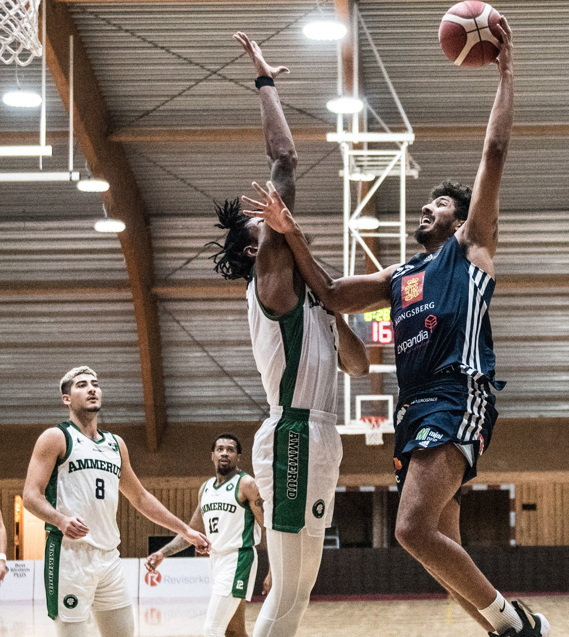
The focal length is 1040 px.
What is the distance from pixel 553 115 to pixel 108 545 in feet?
52.9

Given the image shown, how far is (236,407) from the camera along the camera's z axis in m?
25.8

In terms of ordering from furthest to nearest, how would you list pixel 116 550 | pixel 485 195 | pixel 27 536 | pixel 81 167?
pixel 27 536
pixel 81 167
pixel 116 550
pixel 485 195

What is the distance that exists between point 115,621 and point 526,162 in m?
17.5

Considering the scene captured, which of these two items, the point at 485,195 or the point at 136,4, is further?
the point at 136,4

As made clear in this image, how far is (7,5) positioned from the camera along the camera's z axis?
32.7 ft

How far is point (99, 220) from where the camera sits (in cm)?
2133

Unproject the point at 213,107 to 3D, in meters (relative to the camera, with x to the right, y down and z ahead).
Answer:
(-1.33, -3.98, 19.83)

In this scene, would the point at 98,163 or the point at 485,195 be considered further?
the point at 98,163

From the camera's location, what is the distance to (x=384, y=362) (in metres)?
24.1

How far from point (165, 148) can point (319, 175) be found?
3.29 metres

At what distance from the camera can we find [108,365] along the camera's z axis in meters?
25.0

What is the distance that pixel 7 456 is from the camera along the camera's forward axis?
2577 cm

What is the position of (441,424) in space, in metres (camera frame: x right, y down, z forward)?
(0.62, 0.42, 4.12)

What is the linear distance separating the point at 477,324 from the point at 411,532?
36.1 inches

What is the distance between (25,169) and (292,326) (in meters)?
17.8

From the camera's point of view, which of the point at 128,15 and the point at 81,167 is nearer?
the point at 128,15

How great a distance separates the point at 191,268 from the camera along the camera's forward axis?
2381 centimetres

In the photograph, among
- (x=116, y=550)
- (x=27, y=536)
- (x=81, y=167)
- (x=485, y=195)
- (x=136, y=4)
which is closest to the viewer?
(x=485, y=195)

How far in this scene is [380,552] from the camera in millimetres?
22063

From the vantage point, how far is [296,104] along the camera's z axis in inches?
776

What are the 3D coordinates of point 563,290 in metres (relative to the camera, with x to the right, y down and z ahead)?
(6.30, -0.63, 23.81)

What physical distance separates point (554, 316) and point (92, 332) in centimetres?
1075
